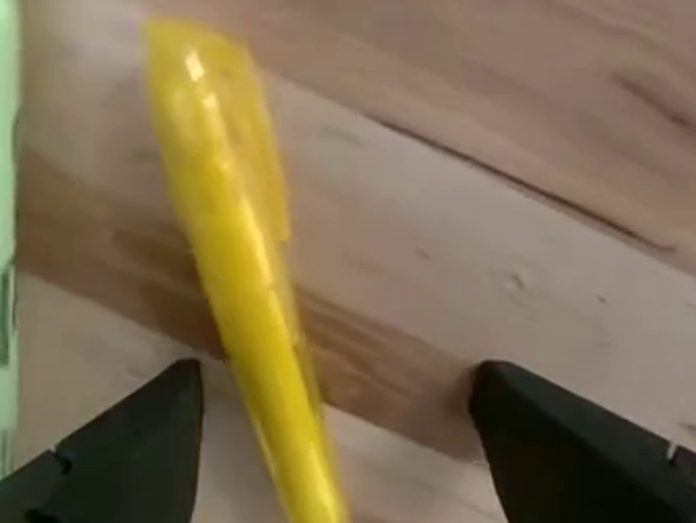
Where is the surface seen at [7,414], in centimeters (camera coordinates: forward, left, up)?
(9.6, 5.1, -2.3)

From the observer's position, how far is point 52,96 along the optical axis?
0.09 metres

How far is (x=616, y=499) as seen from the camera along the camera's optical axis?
0.07 m

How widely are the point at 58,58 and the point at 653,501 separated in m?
0.09

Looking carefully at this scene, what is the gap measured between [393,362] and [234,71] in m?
0.05

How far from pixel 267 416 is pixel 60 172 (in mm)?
47

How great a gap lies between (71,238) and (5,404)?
0.087 ft

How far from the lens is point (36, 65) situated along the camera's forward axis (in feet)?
0.29

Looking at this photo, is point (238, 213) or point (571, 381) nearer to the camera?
point (238, 213)

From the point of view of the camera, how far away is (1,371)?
0.09 m

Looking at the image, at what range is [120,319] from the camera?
100 mm

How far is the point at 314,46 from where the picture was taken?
0.308 feet

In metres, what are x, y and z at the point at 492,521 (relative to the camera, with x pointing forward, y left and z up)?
(0.118, -0.025, -0.045)

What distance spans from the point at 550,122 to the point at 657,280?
0.103 ft

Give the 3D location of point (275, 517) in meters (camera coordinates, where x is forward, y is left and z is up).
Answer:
(0.113, 0.013, -0.044)

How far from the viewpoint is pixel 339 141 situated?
0.320ft

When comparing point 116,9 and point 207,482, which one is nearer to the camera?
point 116,9

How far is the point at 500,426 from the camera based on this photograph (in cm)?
9.9

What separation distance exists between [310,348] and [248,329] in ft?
0.05

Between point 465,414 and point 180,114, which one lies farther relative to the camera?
point 465,414

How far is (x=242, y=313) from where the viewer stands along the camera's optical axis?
9.4 cm
